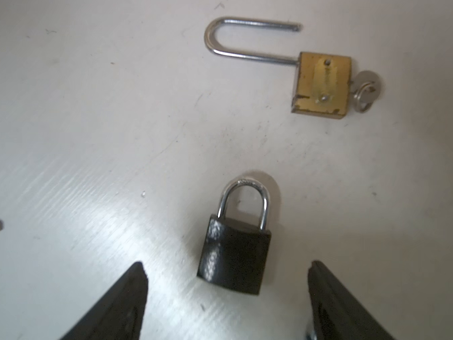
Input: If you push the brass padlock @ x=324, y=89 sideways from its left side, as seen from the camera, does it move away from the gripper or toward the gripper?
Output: away from the gripper
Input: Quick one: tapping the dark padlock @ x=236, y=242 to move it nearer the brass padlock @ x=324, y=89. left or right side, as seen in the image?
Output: left
